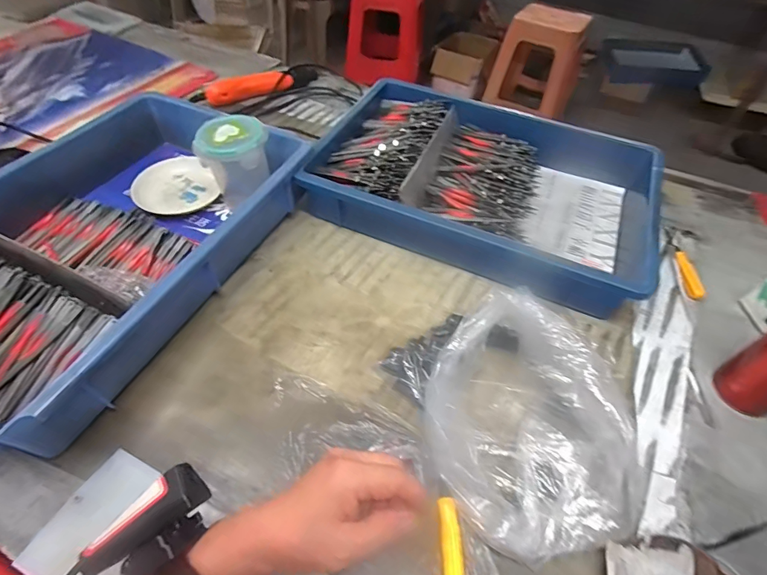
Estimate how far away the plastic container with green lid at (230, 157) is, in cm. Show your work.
Edge pixels: (204, 122), (251, 195)
Real span across the line of sight ≈ 11.0 cm
Span in the image = √((251 − 204)² + (195 − 122)²) = 87 px
Focal length ≈ 400 px
Depth = focal length × real span / span in the image = 400 × 11.0 / 87 = 50.6 cm
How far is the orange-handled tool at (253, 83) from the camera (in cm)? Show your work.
Edge pixels: (189, 98), (317, 76)
Real span across the line of sight ≈ 23.4 cm
Span in the image = √((317 − 189)² + (98 − 76)²) = 130 px
Depth = focal length × real span / span in the image = 400 × 23.4 / 130 = 72.0 cm
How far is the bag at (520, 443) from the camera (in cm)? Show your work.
Edge pixels: (529, 292), (531, 566)
Real span across the line of sight ≈ 23.2 cm
Span in the image = √((531 − 529)² + (566 − 292)²) = 274 px
Depth = focal length × real span / span in the image = 400 × 23.2 / 274 = 33.9 cm
